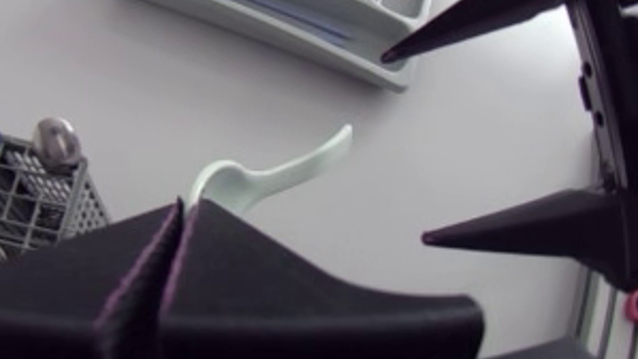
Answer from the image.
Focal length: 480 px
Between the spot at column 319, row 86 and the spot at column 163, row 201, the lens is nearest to the spot at column 163, row 201.
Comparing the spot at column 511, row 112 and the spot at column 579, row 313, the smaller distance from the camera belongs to the spot at column 579, row 313.
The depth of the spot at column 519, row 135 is 486 mm.
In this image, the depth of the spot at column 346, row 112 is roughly 460 mm.
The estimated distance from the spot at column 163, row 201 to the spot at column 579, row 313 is 391 mm.
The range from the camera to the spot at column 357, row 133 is 451 mm.
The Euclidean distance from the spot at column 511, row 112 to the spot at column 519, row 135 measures 29 mm.
